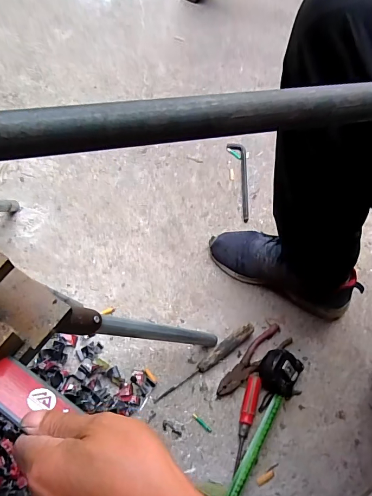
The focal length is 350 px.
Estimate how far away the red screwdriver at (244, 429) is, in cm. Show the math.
Opposite edges: (256, 372), (234, 475)
Real size across the line of sight ≈ 18.1 cm
Apparent size = sqrt((256 - 234)^2 + (475 - 372)^2) = 105 px
Depth = focal length * real size / apparent size = 350 * 18.1 / 105 = 60.3 cm
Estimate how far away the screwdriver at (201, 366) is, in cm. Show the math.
Opposite edges: (156, 403), (253, 326)
Real size across the line of sight ≈ 22.5 cm
Apparent size = sqrt((253 - 156)^2 + (403 - 326)^2) = 124 px
Depth = focal length * real size / apparent size = 350 * 22.5 / 124 = 63.5 cm
